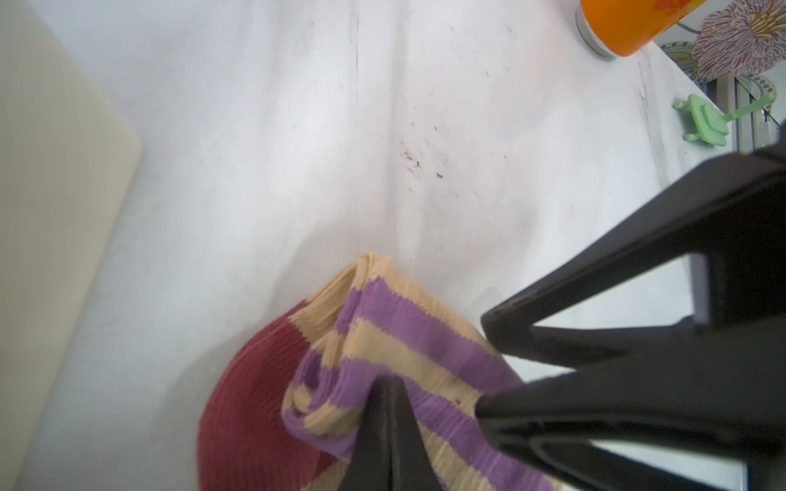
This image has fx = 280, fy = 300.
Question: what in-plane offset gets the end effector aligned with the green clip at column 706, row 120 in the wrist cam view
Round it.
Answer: 29 centimetres to the right, 7 centimetres up

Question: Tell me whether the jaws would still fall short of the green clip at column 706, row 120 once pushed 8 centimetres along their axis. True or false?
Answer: true

